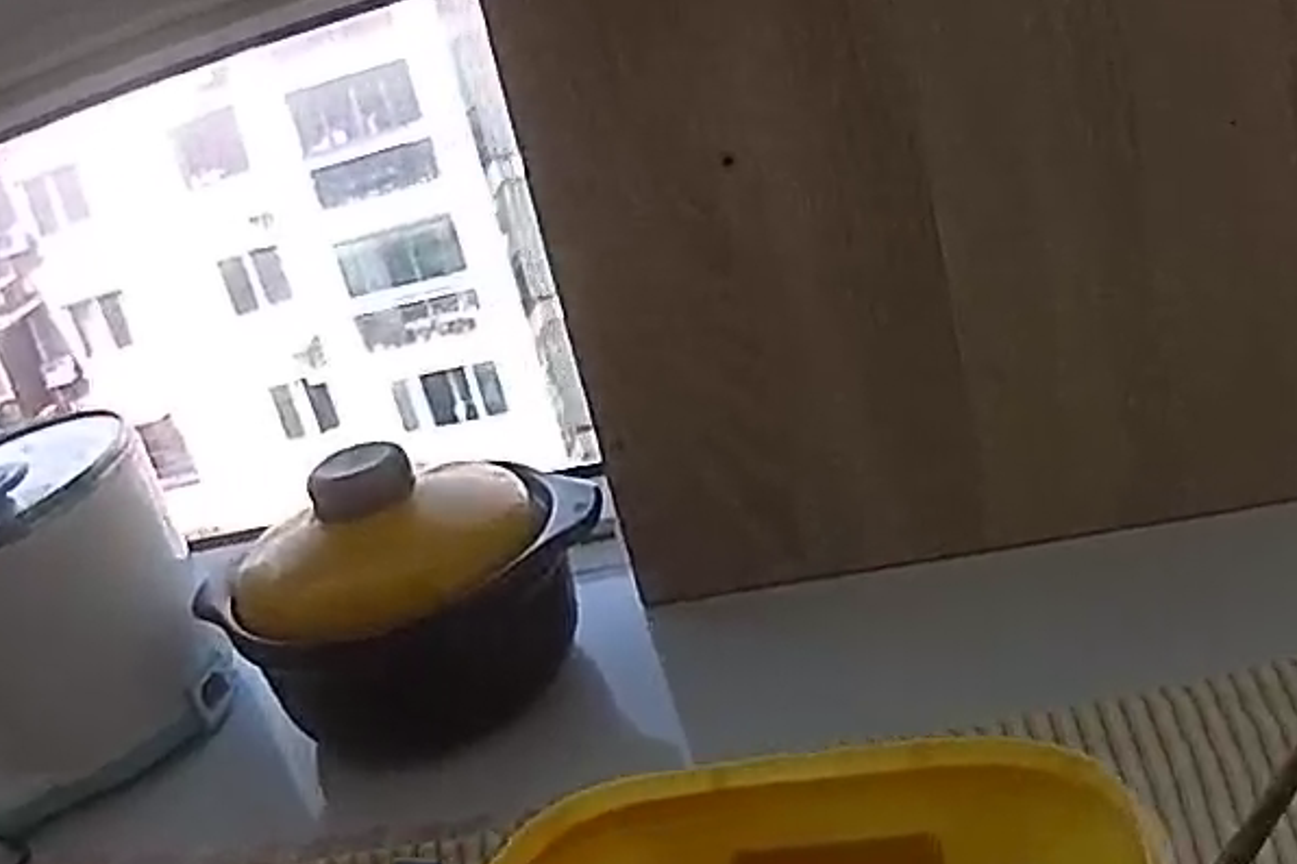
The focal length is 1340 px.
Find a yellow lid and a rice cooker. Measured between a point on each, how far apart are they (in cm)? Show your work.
Yellow lid: pixel (388, 536), depth ≈ 57.5 cm
Rice cooker: pixel (27, 645), depth ≈ 57.3 cm
Offset across the image ≈ 18.7 cm
Depth offset = 57.5 - 57.3 = 0.2 cm
Straight-line distance = √(offset across the image² + depth offset²) = √(18.7² + 0.2²) = 18.7 cm
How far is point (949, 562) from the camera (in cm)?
63.5
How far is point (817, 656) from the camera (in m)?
0.591
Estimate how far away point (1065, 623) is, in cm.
56.9
